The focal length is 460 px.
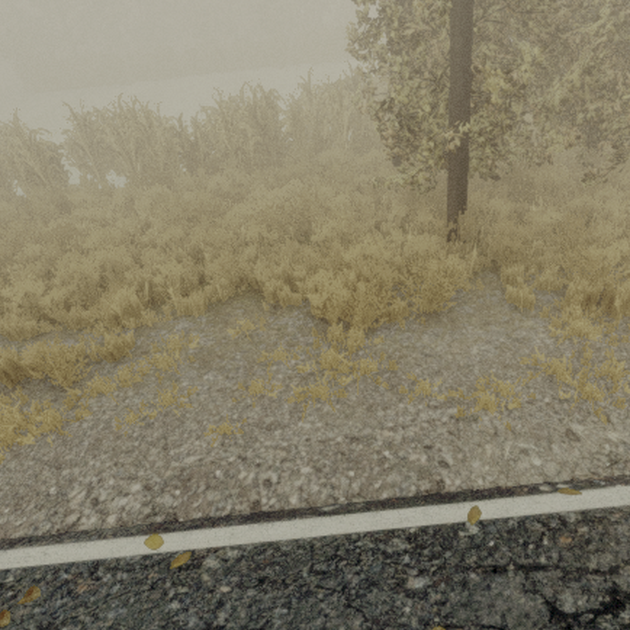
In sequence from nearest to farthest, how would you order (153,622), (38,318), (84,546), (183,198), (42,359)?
(153,622), (84,546), (42,359), (38,318), (183,198)

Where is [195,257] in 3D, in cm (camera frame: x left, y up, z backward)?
(203, 94, -820)

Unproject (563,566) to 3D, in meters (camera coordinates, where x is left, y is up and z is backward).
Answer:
(-1.60, -1.62, -2.77)

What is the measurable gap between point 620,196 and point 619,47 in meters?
2.18

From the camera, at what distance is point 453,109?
20.8 ft

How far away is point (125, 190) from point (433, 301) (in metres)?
8.51

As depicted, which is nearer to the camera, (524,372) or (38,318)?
(524,372)

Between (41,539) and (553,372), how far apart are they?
15.7 feet

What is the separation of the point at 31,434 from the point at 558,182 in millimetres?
8430

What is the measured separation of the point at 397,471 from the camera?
3775 millimetres

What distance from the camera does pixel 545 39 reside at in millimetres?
7099

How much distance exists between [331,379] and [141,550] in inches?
93.8

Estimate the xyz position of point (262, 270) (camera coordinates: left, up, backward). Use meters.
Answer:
(0.78, 0.63, -7.13)

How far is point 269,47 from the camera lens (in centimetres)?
3214

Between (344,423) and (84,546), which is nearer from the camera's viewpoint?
(84,546)

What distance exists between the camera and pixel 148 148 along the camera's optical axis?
11103 mm

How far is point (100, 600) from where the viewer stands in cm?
306

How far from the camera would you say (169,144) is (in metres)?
11.3

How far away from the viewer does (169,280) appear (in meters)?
7.12

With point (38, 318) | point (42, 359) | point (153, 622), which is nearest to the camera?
point (153, 622)

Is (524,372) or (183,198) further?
(183,198)
